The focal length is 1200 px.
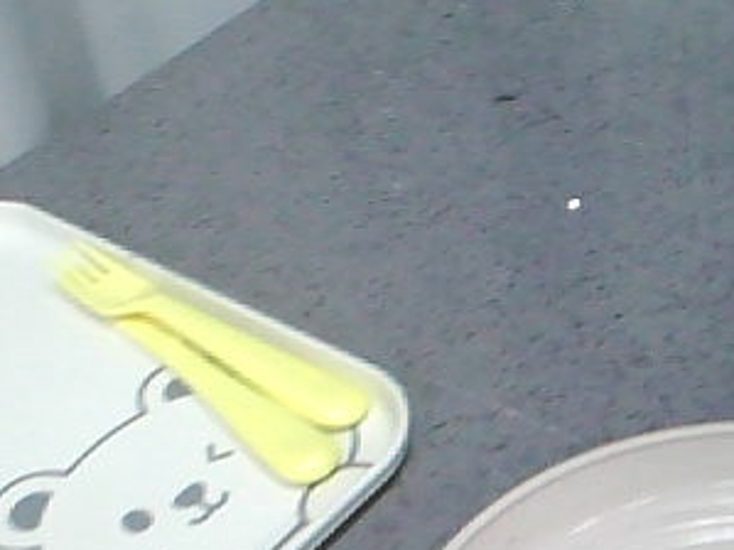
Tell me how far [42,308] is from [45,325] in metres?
0.013

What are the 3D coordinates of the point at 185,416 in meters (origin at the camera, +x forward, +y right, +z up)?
(0.407, -0.062, -0.048)

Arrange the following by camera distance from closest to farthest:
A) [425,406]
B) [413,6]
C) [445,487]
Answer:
[445,487], [425,406], [413,6]

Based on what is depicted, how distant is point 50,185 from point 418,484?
10.42 inches

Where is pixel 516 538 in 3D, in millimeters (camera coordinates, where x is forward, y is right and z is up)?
(324, 40, -71)

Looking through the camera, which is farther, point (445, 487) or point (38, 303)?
point (38, 303)

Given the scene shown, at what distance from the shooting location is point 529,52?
58.0cm

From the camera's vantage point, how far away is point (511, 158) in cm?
50.9

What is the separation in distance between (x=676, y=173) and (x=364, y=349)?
15.0 centimetres

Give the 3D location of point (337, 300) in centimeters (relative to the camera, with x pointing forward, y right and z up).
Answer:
(45.1, -1.1, -1.0)

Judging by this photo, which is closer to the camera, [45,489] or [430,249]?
[45,489]

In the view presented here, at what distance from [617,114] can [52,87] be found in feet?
0.916

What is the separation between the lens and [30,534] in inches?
14.75

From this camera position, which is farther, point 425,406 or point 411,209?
point 411,209

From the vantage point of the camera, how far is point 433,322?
0.432 m

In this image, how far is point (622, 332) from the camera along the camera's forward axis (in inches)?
16.27

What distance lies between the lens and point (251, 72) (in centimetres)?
61.0

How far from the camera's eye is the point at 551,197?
1.581 ft

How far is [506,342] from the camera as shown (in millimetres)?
418

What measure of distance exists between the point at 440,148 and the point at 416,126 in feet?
0.079

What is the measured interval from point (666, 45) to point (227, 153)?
208 millimetres

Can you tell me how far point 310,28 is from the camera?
2.098 feet

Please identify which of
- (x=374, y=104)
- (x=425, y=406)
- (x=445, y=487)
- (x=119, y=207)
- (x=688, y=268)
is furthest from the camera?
(x=374, y=104)
